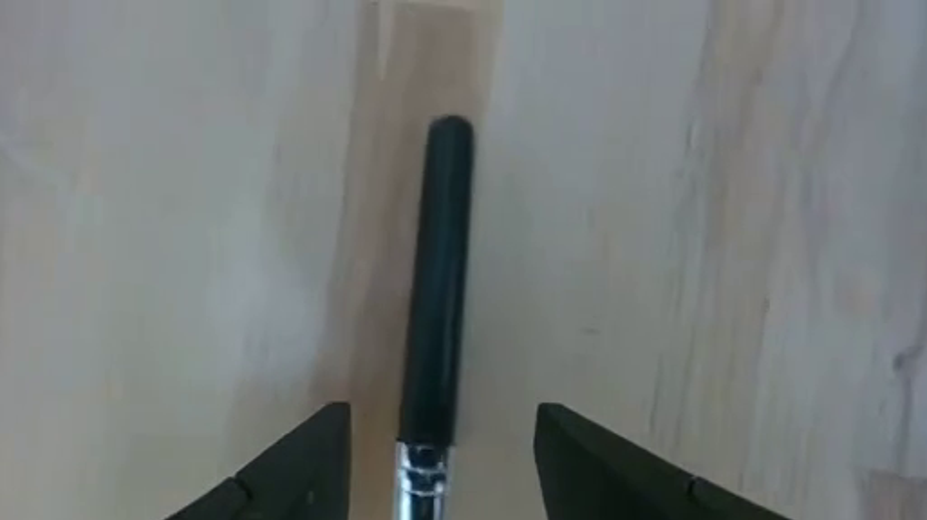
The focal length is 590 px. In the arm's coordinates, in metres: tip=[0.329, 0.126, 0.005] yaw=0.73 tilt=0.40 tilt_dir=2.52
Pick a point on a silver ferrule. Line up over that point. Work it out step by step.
Silver ferrule: at (420, 479)
Spot straight below the gripper: (448, 425)
Offset right in the picture ~ -0.006 m
Offset up in the picture ~ -0.012 m
Picture right, in the arm's axes = (cos(yaw), sin(yaw)) = (cos(0.73), sin(0.73)) = (0.745, 0.667)
Picture up, in the arm's axes = (-sin(yaw), cos(yaw)) = (-0.667, 0.745)
Move = offset right * picture right + offset up * picture up = -0.006 * (0.745, 0.667) + (-0.012) * (-0.667, 0.745) = (0.004, -0.013) m
Goal = tip + move = (0.329, 0.126) + (0.004, -0.013) = (0.333, 0.113) m
Distance to move = sqrt(0.004**2 + (-0.013)**2) = 0.014 m
Lined up already (within 0.02 m)? 0.014 < 0.02, so yes
